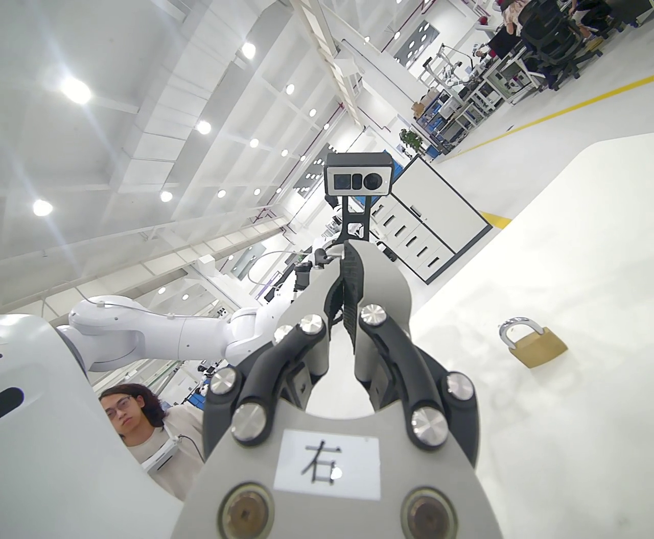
1. Once the photo is flipped left to right, which side of the frame holds the padlock, right or left?
left
2. Which vertical line of a 3x3 composition grid lies farther from the padlock: right or left?
left
